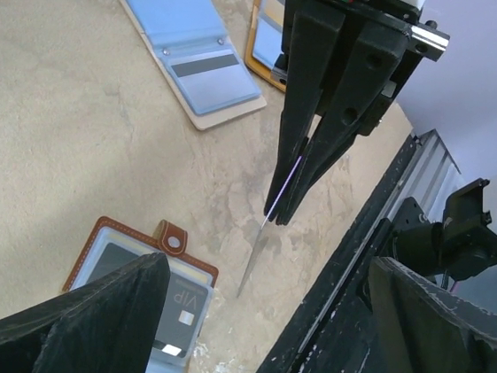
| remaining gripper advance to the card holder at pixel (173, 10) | 12.0 inches |
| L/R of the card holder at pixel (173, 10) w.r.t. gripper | left |
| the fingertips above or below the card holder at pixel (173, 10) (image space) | below |
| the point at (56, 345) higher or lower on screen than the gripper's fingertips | lower |
